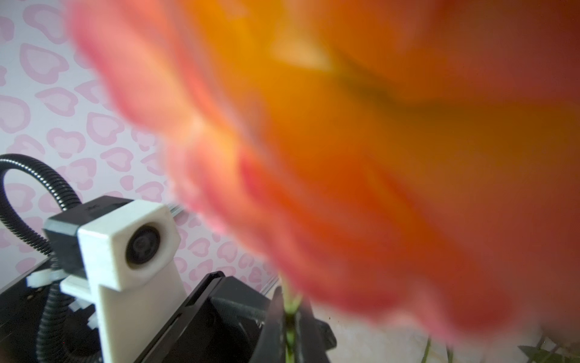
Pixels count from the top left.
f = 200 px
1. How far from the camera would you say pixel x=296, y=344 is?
approx. 66 mm
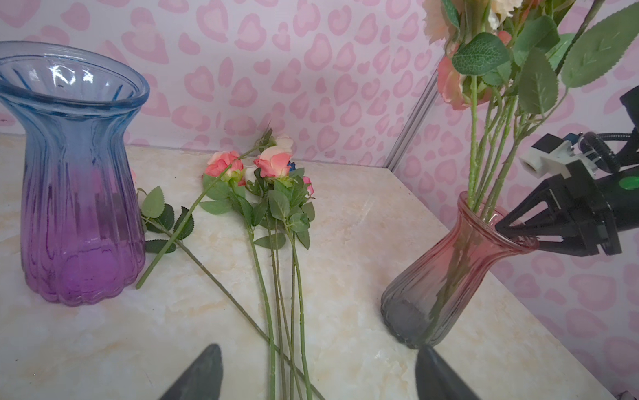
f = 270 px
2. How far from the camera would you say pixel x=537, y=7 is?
approx. 258 mm
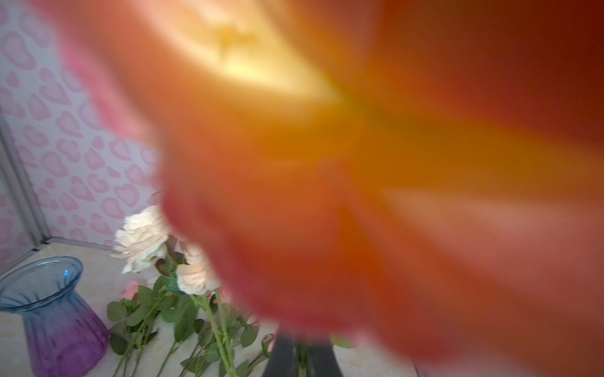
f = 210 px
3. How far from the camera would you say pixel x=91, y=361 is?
approx. 418 mm
